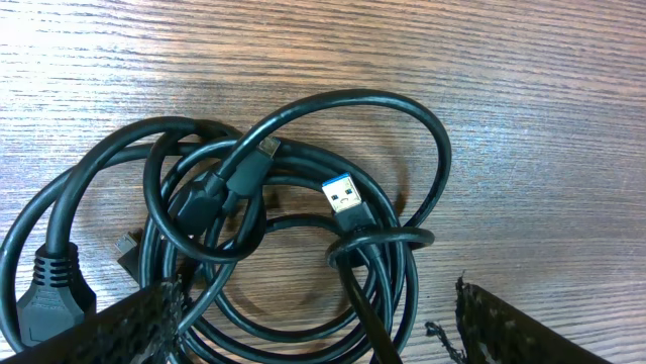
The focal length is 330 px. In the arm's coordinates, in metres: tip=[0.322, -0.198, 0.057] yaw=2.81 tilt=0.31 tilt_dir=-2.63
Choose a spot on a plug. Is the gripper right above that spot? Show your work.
Plug: at (57, 302)
Going straight down, the gripper lands at: (294, 225)
Error right in the picture ≈ -0.080 m
Error up in the picture ≈ -0.006 m
Picture right, in the arm's axes = (cos(yaw), sin(yaw)) = (cos(2.81), sin(2.81)) = (-0.946, 0.326)
Picture up, in the arm's axes = (-sin(yaw), cos(yaw)) = (-0.326, -0.946)
Move = error right × picture right + error up × picture up = -0.080 × (-0.946, 0.326) + (-0.006) × (-0.326, -0.946) = (0.078, -0.020) m
New position = tip + move = (0.322, -0.198) + (0.078, -0.020) = (0.400, -0.218) m
Distance to move = √(0.078² + (-0.020)²) = 0.081 m
Lined up (within 0.02 m)? 0.081 ≥ 0.02, so no
